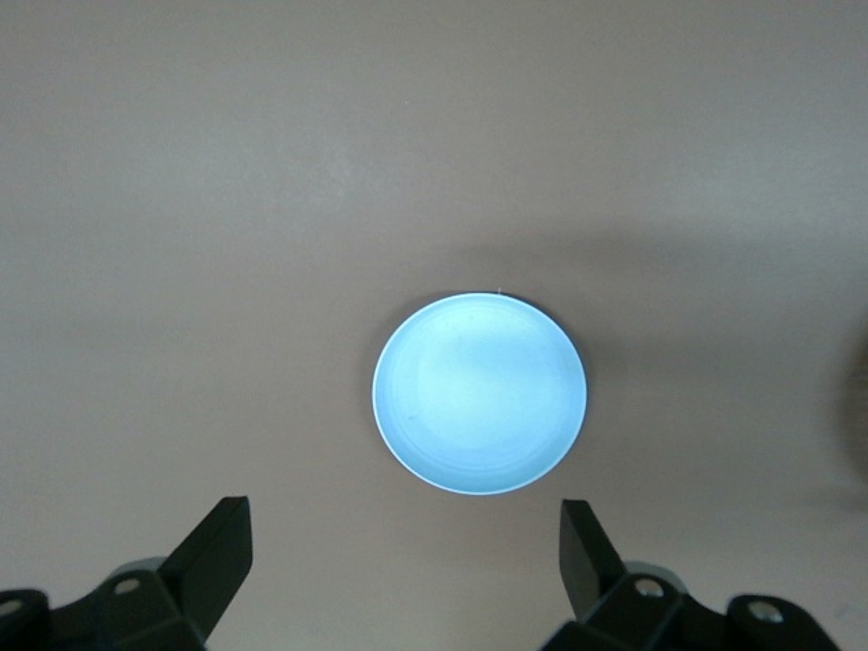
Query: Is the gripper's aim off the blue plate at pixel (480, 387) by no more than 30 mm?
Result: No.
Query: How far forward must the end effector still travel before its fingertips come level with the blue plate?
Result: 345 mm.
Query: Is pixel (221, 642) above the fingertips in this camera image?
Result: No.
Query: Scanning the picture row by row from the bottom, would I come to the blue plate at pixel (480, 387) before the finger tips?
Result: No.
